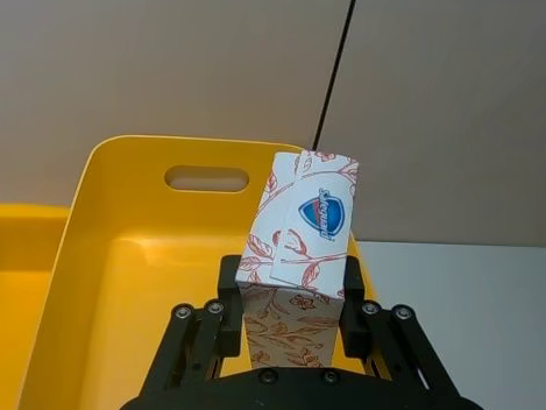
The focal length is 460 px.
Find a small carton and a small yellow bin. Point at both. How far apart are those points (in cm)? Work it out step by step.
Small carton: at (291, 266), depth ~ 15.1 cm
Small yellow bin: at (144, 245), depth ~ 45.7 cm
Gap in the image plane ~ 13.1 cm
Depth gap = 45.7 - 15.1 = 30.6 cm
Total distance = sqrt(gap in the image plane**2 + depth gap**2) = sqrt(13.1**2 + 30.6**2) = 33.3 cm
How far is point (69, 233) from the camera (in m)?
0.312
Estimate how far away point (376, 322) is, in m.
0.145
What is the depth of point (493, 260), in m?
0.527
